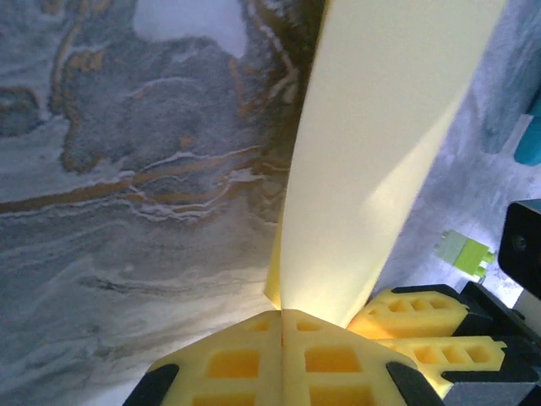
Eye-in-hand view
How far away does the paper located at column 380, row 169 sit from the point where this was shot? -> approximately 0.113 m
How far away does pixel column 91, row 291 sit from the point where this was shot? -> approximately 0.064 m
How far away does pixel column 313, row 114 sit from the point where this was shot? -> approximately 0.078 m
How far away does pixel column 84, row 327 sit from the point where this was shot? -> approximately 0.066 m
